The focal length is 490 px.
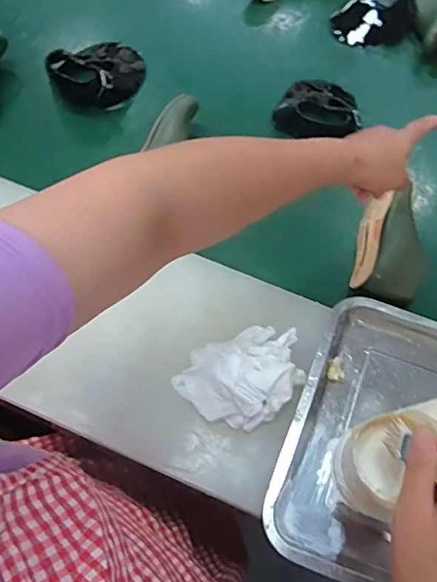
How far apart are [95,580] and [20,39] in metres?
0.917

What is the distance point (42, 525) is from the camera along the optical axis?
302 mm

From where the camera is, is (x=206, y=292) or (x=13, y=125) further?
(x=13, y=125)

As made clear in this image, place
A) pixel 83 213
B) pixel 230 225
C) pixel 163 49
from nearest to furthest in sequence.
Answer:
pixel 83 213, pixel 230 225, pixel 163 49

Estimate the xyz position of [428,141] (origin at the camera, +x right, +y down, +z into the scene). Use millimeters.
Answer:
(351, -247, 796)

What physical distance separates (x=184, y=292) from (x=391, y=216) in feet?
0.969

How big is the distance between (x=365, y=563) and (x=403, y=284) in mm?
340

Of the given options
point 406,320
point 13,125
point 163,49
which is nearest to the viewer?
point 406,320

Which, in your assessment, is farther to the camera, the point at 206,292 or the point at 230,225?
the point at 206,292

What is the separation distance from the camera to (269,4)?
100.9 centimetres

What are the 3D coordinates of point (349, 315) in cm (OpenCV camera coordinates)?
(15.6, 3.1, 56.4)

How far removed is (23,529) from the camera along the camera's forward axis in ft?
0.954

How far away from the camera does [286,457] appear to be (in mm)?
473

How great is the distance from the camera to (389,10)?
93.8cm

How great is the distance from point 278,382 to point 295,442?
63mm

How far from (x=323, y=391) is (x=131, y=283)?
26.6 cm

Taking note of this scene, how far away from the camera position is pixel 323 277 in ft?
2.241

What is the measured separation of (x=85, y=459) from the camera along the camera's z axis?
0.581 meters

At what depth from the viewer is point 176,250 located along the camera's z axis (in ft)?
1.234

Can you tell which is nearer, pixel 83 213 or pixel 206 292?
pixel 83 213

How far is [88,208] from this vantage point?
0.304 meters

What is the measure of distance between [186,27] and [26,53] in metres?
0.306

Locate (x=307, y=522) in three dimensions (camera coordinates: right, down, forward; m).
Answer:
(0.087, 0.225, 0.455)
